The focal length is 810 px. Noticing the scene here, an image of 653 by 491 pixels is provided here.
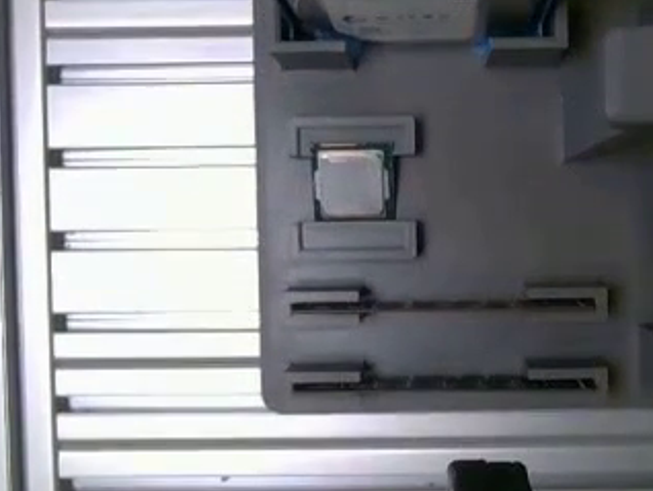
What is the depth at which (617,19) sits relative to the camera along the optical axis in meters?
0.363

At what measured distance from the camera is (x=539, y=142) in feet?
1.207

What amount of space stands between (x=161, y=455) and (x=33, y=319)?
8.9 centimetres

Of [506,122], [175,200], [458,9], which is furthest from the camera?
[175,200]

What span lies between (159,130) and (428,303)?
5.95 inches

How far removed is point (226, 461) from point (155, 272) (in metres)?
0.097

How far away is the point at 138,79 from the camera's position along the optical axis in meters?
0.399

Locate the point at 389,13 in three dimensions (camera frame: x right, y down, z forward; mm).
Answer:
(26, -93, 327)

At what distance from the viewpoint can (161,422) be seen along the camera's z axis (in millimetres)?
401

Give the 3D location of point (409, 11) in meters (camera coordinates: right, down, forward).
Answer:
(0.033, -0.093, 0.323)

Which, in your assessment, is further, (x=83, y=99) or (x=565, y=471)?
(x=83, y=99)

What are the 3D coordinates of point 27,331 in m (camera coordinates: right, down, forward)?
(-0.142, 0.042, 0.408)

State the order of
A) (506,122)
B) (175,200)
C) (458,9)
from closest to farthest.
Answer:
(458,9) < (506,122) < (175,200)

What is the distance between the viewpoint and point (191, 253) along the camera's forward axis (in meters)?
0.397

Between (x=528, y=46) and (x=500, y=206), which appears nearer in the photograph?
(x=528, y=46)

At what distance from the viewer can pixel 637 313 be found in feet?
1.192

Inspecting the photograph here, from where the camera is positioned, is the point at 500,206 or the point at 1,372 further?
the point at 1,372

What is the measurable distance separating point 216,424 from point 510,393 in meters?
0.141

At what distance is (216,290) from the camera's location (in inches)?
15.60

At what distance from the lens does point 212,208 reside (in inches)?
15.57

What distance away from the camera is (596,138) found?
296mm

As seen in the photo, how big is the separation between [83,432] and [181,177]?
0.132 m

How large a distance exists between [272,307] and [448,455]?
11.0cm
